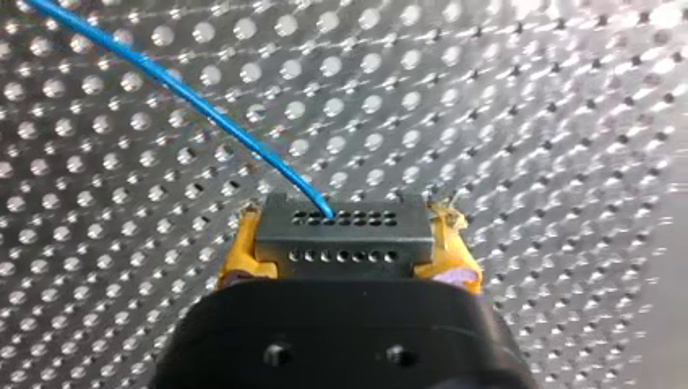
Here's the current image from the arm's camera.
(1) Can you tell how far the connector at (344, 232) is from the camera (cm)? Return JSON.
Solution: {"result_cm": 12.4}
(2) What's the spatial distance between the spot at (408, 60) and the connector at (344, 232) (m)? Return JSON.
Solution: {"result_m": 0.143}
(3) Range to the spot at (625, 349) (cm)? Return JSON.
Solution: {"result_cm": 32.2}
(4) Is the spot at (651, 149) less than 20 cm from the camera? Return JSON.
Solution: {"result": false}
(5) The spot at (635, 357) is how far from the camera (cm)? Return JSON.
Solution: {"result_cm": 32.6}
